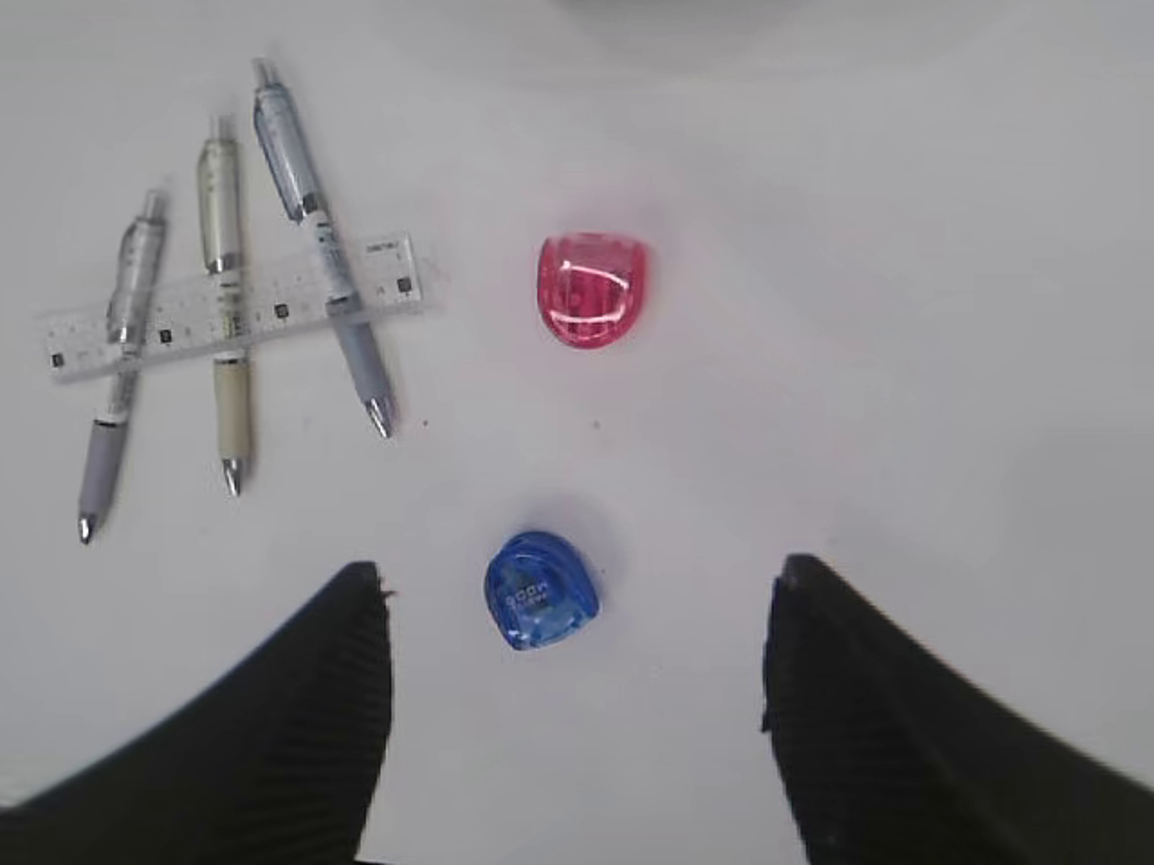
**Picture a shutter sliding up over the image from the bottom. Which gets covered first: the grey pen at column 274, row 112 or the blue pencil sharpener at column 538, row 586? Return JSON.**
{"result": "the blue pencil sharpener"}

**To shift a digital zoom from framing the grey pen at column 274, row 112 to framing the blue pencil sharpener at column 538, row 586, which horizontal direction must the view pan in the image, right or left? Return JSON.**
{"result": "right"}

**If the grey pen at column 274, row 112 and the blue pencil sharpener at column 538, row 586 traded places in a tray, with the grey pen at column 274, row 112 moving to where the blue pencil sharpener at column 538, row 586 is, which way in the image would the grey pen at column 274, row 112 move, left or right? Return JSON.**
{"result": "right"}

